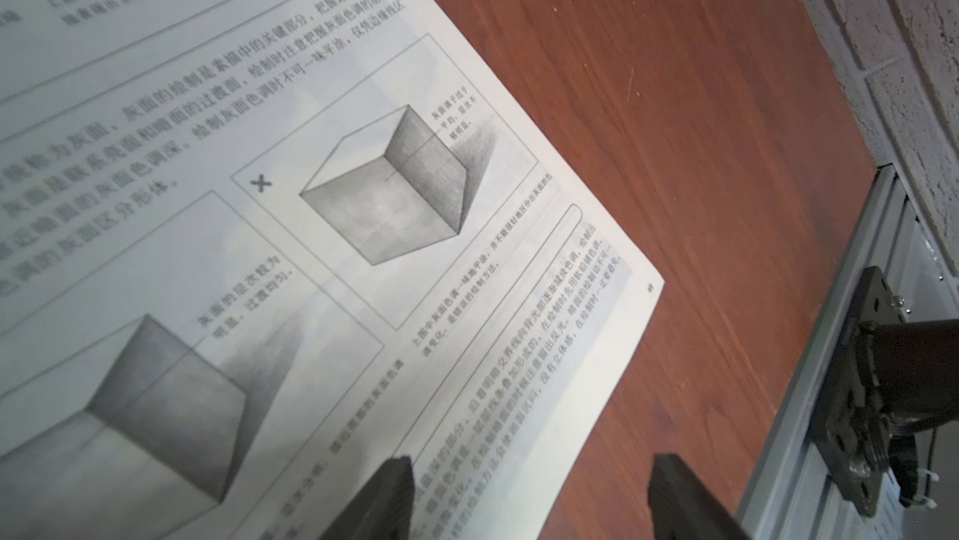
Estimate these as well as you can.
Does the end effector need a leftward or rightward shift to align with the printed page? left
fingertips to the printed page, forward component along the approach axis only, in centimeters? approx. 3.1 centimetres
up/down in my cam frame to face the printed page up
